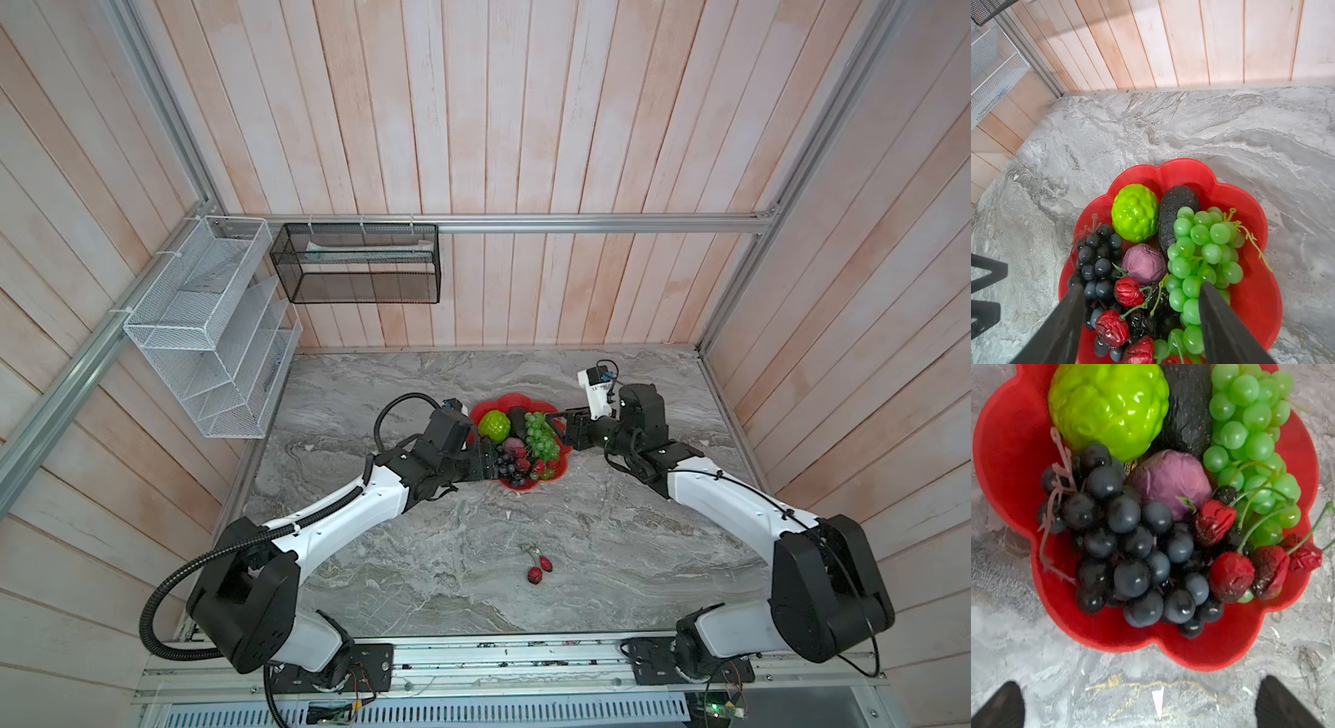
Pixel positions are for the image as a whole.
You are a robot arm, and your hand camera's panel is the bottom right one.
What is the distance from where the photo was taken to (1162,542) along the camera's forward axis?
18.2 centimetres

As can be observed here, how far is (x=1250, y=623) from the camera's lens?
222mm

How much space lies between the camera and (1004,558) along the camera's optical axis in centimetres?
20.0

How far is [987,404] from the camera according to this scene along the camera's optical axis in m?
0.155

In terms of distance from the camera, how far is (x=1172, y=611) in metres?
0.171

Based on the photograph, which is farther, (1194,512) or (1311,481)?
(1311,481)

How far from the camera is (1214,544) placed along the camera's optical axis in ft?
0.664

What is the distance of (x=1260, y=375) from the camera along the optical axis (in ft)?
0.698

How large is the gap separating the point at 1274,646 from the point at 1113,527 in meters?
0.209

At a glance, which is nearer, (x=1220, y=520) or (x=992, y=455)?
(x=992, y=455)

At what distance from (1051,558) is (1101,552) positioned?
0.028 m

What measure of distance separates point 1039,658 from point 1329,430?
37.5 cm

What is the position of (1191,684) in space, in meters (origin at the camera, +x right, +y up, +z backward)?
(0.029, -0.098, -0.253)

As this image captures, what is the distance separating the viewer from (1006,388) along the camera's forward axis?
160 mm

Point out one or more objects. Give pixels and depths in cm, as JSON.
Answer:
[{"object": "lime-green ball", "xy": [1108, 393], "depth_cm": 16.5}, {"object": "purple-pink ball", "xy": [1171, 478], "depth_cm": 19.7}]

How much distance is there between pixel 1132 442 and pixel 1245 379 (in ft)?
0.282

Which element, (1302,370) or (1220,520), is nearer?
(1220,520)

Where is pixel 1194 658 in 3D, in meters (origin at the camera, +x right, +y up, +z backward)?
(0.025, -0.063, -0.199)
